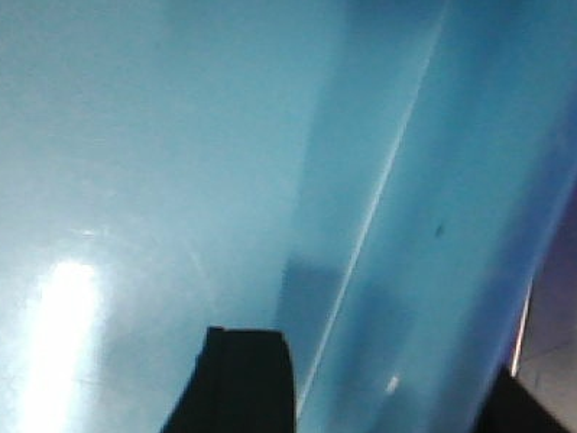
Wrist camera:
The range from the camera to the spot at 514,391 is 0.09 m.
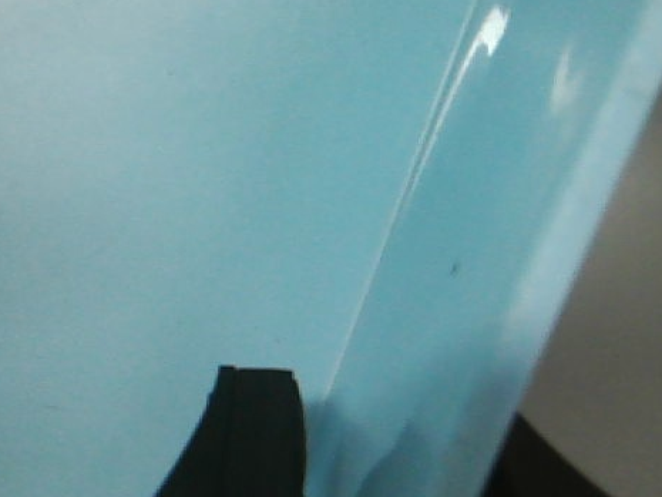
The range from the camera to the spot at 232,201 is 0.16 m.
